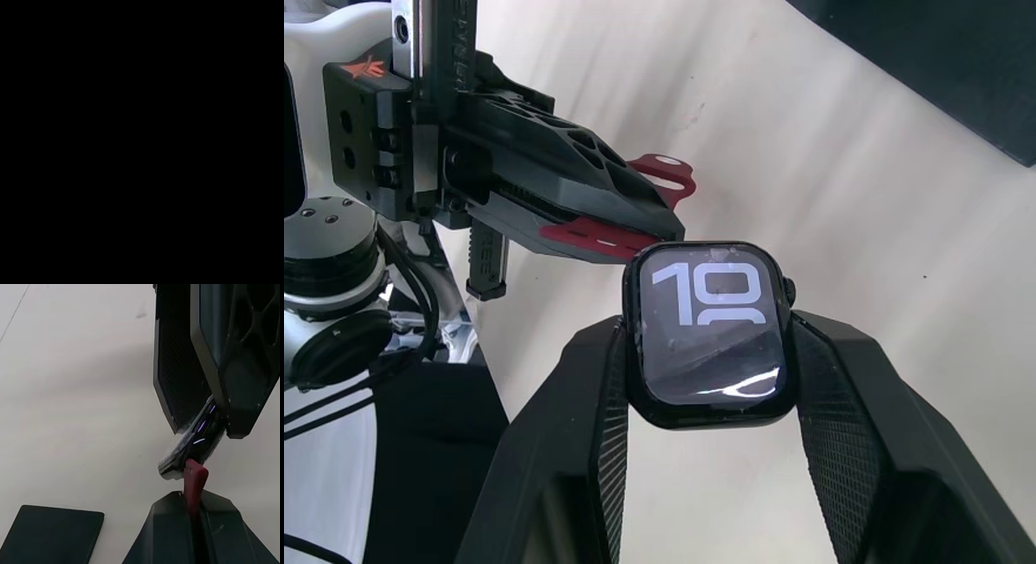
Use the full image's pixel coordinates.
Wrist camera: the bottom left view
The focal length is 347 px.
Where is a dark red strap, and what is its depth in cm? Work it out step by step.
Position in the image: (194, 477)
Opposite edges: (187, 506), (198, 462)
Apparent size = sqrt((198 - 187)**2 + (506 - 462)**2) = 45 px
Real size ~ 1.1 cm
Distance = focal length * real size / apparent size = 347 * 1.1 / 45 = 8.5 cm
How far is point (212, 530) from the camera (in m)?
0.07
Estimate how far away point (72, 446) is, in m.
0.23
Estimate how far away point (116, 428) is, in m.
0.23
